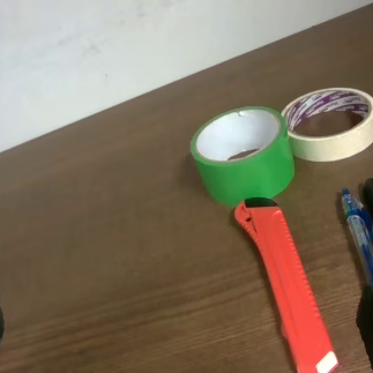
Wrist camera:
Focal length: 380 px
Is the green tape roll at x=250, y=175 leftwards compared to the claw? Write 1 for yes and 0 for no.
0

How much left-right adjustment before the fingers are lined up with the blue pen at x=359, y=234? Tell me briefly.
From here, 0.127 m right.

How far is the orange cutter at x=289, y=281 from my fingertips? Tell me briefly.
I estimate 0.186 m.

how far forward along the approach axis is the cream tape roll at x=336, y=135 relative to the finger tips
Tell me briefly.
Close to 0.243 m.

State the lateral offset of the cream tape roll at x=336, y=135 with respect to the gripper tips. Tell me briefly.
0.136 m right, more or less.

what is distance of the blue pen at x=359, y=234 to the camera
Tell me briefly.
0.269 m or so.

